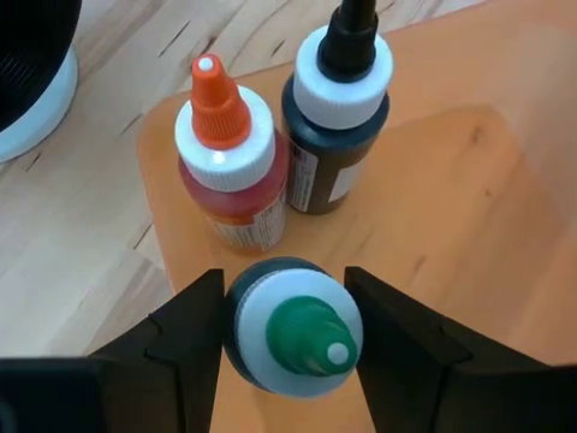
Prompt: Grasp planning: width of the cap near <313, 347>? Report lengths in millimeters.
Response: 16 millimeters.

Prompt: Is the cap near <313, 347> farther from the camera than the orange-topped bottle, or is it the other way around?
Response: The orange-topped bottle.

